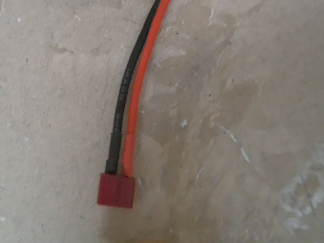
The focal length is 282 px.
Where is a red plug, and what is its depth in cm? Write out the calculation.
Pixel: (116, 190)
Edges: (98, 188), (134, 193)
Size in the image = √((134 − 98)² + (193 − 188)²) = 36 px
Physical size ≈ 1.4 cm
Distance = focal length × physical size ÷ size in the image = 282 × 1.4 ÷ 36 = 11.0 cm
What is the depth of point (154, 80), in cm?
11.7
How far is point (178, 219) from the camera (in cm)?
10.9
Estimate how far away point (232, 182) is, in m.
0.11
